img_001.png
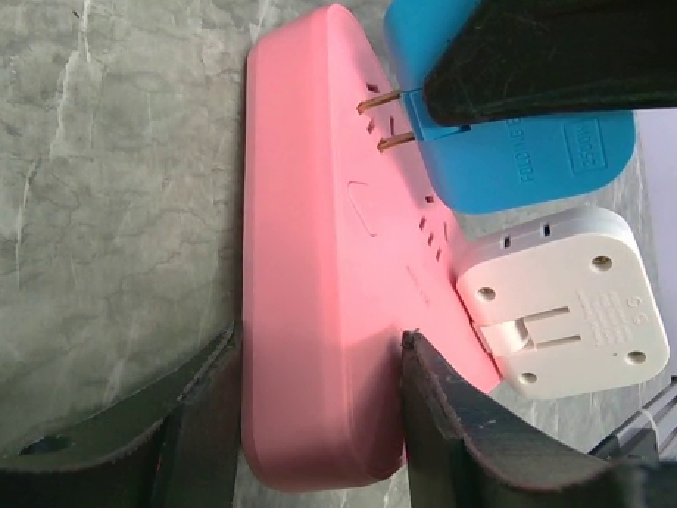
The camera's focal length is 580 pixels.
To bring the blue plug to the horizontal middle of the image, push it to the left.
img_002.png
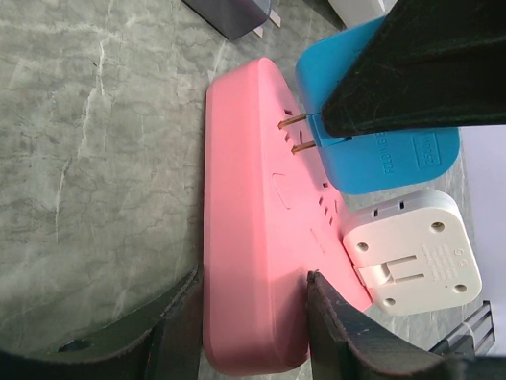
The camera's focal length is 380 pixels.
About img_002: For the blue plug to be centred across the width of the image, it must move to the left.
